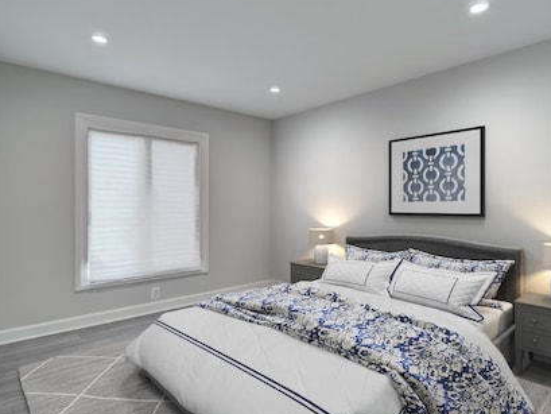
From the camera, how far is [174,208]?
15.2 ft

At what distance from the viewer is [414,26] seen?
2739 mm

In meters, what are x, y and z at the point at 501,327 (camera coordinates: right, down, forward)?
(1.74, 0.92, 2.78)

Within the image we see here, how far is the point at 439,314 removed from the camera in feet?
8.53

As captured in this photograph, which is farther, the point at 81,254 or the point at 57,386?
the point at 81,254

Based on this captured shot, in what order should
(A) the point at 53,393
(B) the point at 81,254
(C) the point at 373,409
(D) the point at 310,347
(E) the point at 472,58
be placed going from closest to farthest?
(C) the point at 373,409 < (D) the point at 310,347 < (A) the point at 53,393 < (E) the point at 472,58 < (B) the point at 81,254

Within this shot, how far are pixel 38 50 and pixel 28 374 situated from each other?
102 inches

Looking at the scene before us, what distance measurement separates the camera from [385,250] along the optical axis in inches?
154

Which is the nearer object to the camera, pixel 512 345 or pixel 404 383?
pixel 404 383

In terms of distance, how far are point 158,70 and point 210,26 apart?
1108 mm

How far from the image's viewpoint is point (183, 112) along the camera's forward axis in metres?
4.68

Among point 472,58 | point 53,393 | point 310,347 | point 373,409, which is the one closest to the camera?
point 373,409

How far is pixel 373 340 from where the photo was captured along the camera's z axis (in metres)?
1.91

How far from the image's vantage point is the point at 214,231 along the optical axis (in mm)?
4985

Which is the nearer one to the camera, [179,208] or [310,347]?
[310,347]

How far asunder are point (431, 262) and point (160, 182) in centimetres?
311

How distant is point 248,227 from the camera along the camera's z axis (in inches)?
210

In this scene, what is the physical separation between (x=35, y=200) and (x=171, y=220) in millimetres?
1379

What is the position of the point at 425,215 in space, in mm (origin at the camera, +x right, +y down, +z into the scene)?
(1520, 84, 3704)

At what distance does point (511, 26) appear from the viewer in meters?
2.69

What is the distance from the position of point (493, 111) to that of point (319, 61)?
1617 millimetres

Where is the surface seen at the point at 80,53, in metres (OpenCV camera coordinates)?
(-1.67, -1.32, 3.34)

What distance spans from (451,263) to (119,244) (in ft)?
11.2
